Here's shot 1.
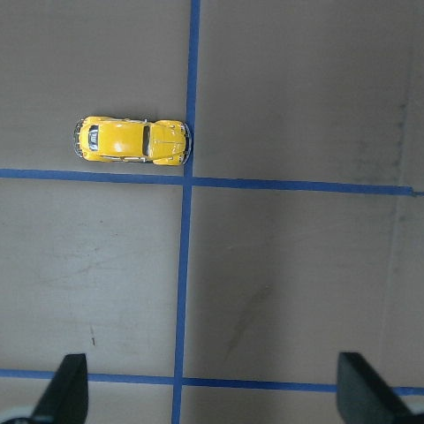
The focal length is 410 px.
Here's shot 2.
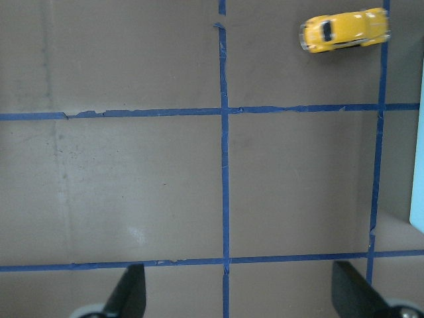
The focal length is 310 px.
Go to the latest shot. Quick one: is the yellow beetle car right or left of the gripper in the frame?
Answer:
right
